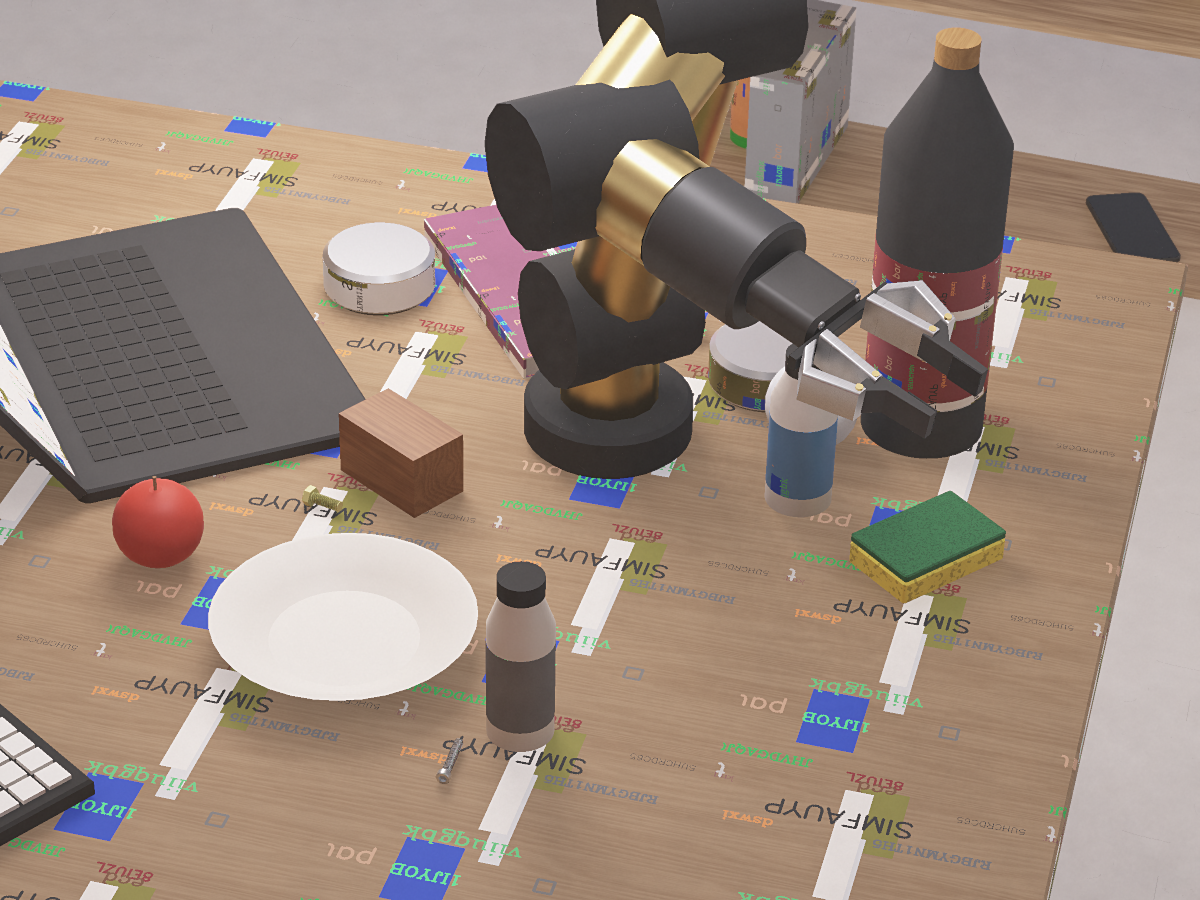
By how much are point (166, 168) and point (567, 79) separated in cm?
145.7

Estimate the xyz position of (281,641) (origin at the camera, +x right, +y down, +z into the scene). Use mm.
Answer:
(-206, 124, 2003)

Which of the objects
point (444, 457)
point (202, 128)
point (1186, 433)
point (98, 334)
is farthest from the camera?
point (1186, 433)

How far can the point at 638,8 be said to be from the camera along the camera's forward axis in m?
1.874

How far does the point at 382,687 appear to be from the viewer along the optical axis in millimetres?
1952

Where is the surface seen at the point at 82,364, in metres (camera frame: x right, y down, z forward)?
(-0.376, -0.062, 2.244)

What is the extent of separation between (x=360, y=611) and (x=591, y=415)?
0.782 feet

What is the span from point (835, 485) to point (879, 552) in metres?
0.114

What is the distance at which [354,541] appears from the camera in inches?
81.22

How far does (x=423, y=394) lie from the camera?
7.362 ft

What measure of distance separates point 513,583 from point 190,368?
0.470m

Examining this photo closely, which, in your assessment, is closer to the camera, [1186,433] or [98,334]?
[98,334]

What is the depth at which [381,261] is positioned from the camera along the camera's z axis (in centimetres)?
232.5

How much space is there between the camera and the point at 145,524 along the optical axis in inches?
80.08

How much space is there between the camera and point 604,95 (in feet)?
6.030

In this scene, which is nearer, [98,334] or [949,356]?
[949,356]

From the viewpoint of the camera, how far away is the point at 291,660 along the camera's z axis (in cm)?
198.7
